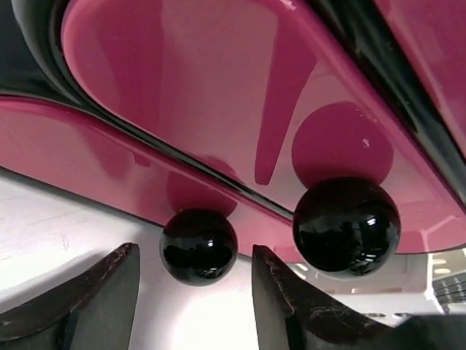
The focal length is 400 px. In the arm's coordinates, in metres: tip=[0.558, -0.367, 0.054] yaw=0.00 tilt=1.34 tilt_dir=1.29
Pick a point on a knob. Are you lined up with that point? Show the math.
Knob: at (345, 219)
Where the gripper would land if it went straight down: (194, 253)
Offset right in the picture: about -0.004 m
Offset up in the picture: about 0.000 m
Picture right, in the arm's axes = (cos(yaw), sin(yaw)) = (cos(0.00), sin(0.00)) = (1.000, 0.000)
Picture up, in the arm's axes = (-sin(yaw), cos(yaw)) = (0.000, 1.000)
Move = offset right * picture right + offset up * picture up = -0.004 * (1.000, 0.000) + 0.000 * (0.000, 1.000) = (-0.004, 0.000) m
Goal = tip + move = (0.558, -0.367) + (-0.004, 0.000) = (0.554, -0.367) m
Length of the move = sqrt((-0.004)^2 + 0.000^2) = 0.004 m
Lined up (within 0.02 m)? 0.004 < 0.02, so yes
